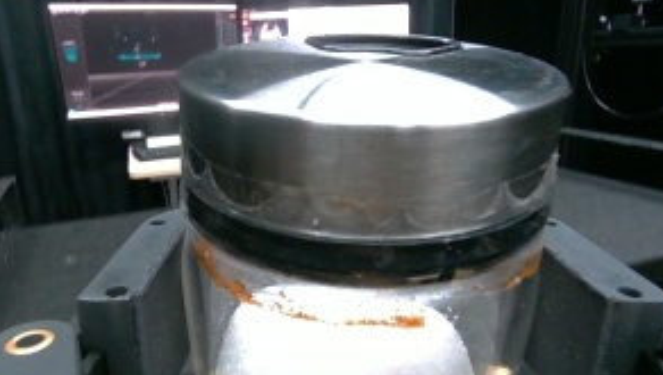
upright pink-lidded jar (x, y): Not found.
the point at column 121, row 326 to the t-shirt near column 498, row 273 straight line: T-shirt not visible.
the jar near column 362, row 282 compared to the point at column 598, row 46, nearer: The jar near column 362, row 282.
